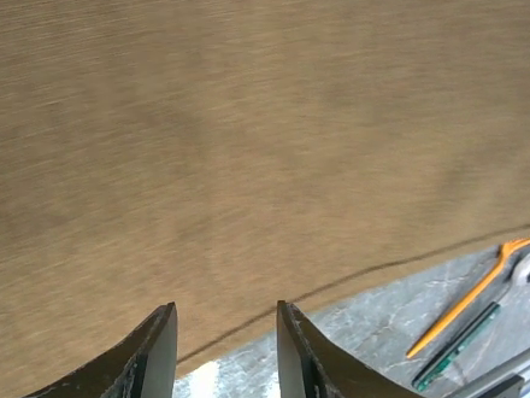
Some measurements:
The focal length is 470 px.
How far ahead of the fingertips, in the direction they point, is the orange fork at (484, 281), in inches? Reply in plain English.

The approach-axis offset between the TCP and the orange fork at (484, 281) is 6.2 inches.

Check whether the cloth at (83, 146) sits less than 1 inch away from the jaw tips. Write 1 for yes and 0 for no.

0

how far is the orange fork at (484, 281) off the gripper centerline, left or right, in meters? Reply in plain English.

The off-center distance of the orange fork at (484, 281) from the gripper centerline is 0.220 meters to the right.

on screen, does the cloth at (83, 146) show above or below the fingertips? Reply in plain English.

In the photo, the cloth at (83, 146) is above the fingertips.

